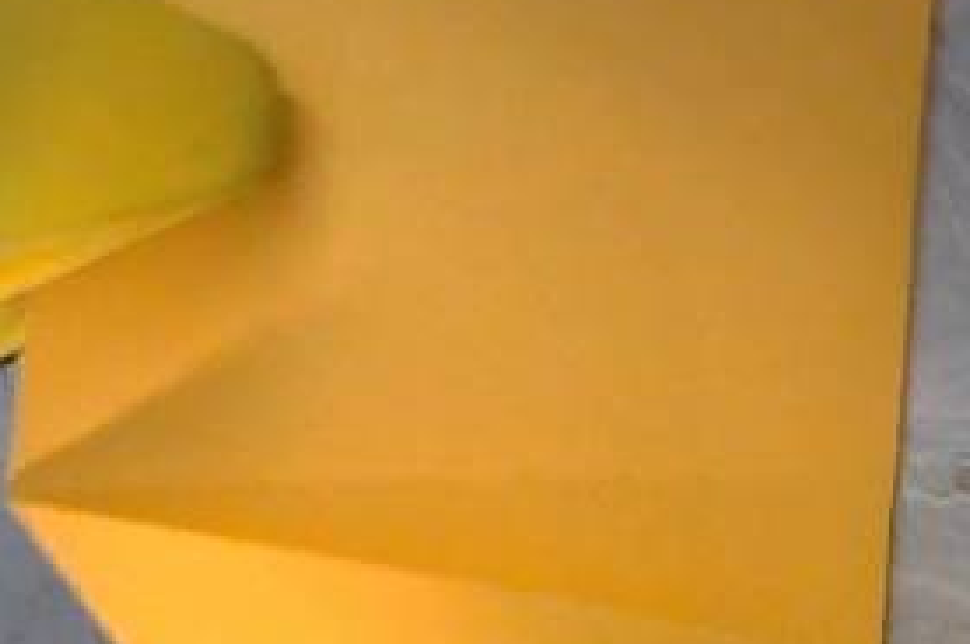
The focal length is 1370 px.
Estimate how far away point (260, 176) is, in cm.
15.3
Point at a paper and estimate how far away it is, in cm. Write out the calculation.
Pixel: (544, 201)
Edge pixels: (21, 372), (897, 445)
Size in pixels = √((897 − 21)² + (445 − 372)²) = 879 px
Real size ≈ 9.9 cm
Distance from the camera = focal length × real size ÷ size in pixels = 1370 × 9.9 ÷ 879 = 15.4 cm
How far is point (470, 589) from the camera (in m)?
0.145
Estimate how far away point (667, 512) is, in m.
0.147
